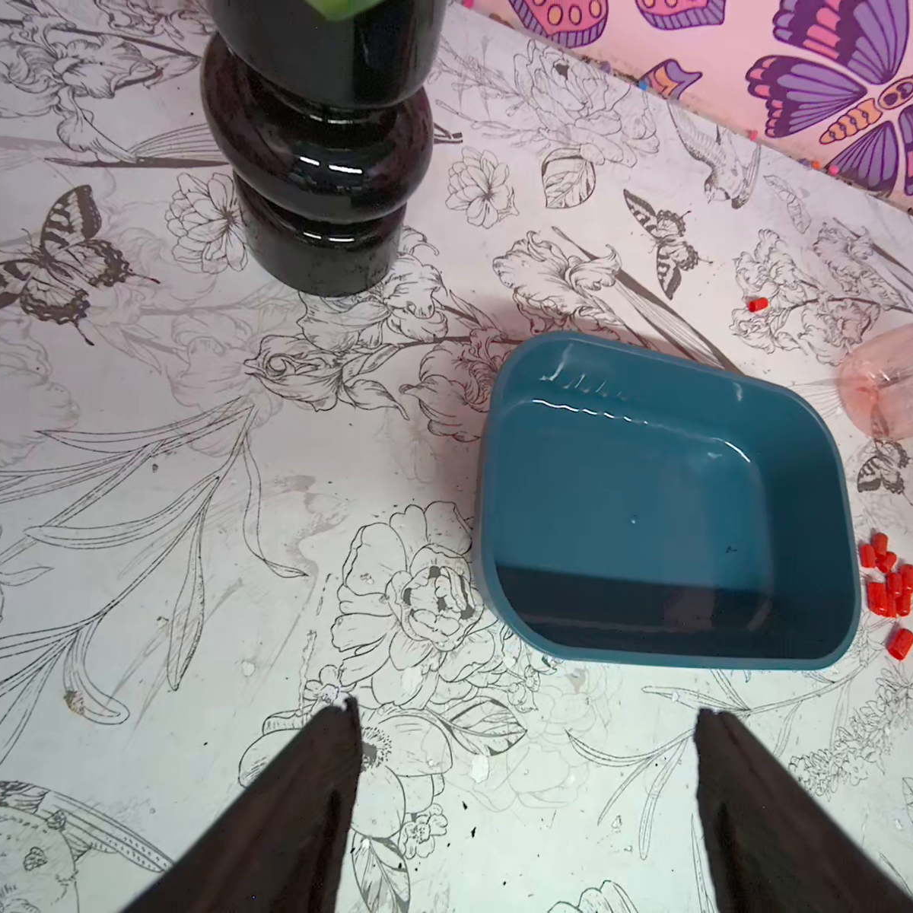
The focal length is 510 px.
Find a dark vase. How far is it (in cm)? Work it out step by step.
Position in the image: (319, 116)
Opposite edges: (220, 147), (431, 147)
Size in the image = 431 - 220 = 211 px
True size ≈ 9.3 cm
Depth = focal length * true size / size in the image = 510 * 9.3 / 211 = 22.5 cm
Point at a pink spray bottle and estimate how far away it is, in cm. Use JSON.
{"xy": [892, 388], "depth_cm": 42.9}
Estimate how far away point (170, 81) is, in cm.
32.3
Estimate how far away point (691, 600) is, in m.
0.346
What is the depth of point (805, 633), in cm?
33.3
